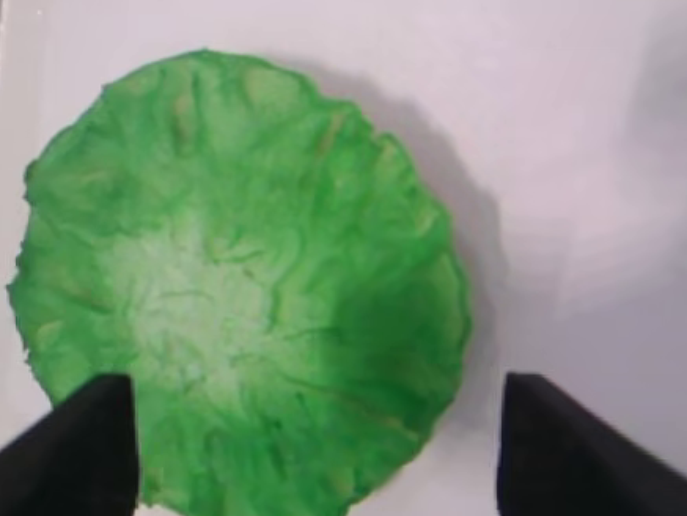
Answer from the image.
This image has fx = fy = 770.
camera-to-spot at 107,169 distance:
19 cm
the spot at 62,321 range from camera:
20 cm
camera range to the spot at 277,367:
19 cm
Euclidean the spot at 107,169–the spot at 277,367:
7 cm
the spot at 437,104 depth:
18 cm
